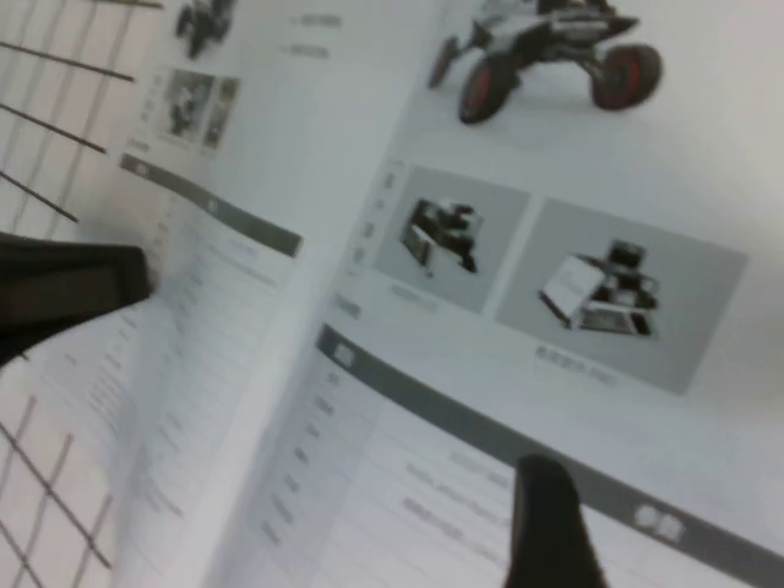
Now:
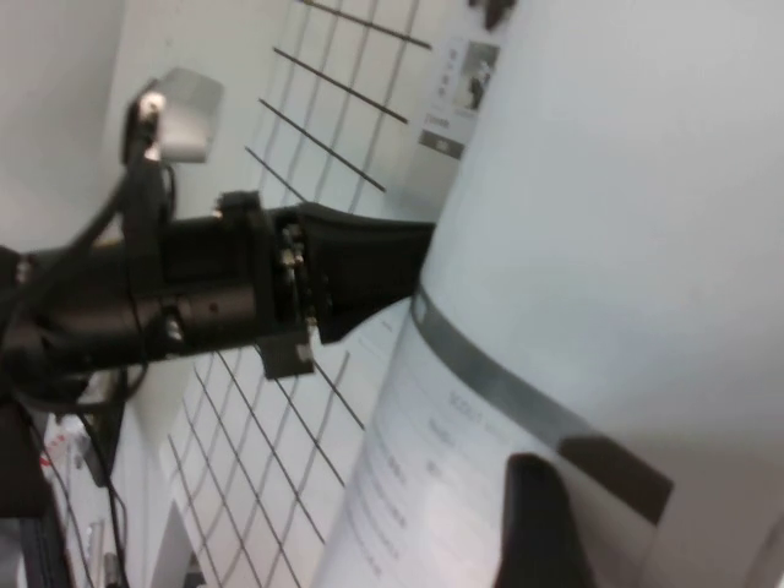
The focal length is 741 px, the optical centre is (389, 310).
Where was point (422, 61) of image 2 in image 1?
[124, 92]
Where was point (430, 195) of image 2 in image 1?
[130, 220]
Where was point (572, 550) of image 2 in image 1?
on the gripper
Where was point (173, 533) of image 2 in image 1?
out of view
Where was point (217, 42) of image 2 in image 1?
out of view
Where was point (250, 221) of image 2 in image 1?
moved
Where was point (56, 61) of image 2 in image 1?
out of view
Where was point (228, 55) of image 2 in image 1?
out of view
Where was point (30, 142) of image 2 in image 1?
out of view
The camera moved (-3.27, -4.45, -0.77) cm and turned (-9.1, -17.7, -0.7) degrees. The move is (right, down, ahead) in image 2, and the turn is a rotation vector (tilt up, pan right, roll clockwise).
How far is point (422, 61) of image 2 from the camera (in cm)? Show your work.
In image 1: (124, 92)
Lens distortion: small
Corrected for the turn = (124, 92) rotated by (9.1, 17.7, 0.7) degrees = (359, -28)
Parallax in y = -28 − 61 = -89 px
Pixels from centre = -28 − 310 = -338 px
Depth = (focal length × move down − pixels from centre × move ahead) / parallax = (741 × (-4.45) − (-338) × (-0.77)) / (-89) = (-3297.45 − 260.26) / (-89) = -3557.71 / (-89) = 40.0 cm
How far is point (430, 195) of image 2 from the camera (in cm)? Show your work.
In image 1: (130, 220)
Lens distortion: small
Corrected for the turn = (130, 220) rotated by (9.1, 17.7, 0.7) degrees = (367, 103)
Parallax in y = 103 − 195 = -92 px
Pixels from centre = 103 − 310 = -207 px
Depth = (focal length × move down − pixels from centre × move ahead) / parallax = (741 × (-4.45) − (-207) × (-0.77)) / (-92) = (-3297.45 − 159.39) / (-92) = -3456.84 / (-92) = 37.6 cm
